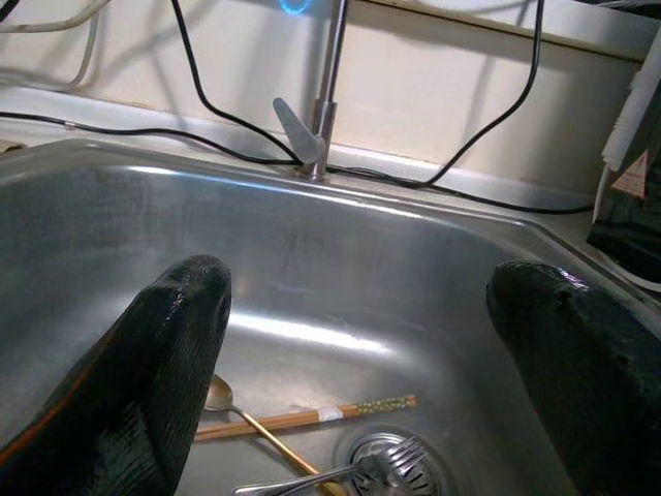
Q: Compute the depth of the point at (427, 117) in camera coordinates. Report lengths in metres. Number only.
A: 0.538
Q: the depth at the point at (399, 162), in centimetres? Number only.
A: 55.4
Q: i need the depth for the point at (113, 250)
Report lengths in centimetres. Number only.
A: 44.0
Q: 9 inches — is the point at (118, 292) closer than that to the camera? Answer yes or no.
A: no
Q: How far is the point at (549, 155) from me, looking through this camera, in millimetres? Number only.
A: 558
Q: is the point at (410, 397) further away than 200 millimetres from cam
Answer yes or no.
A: yes
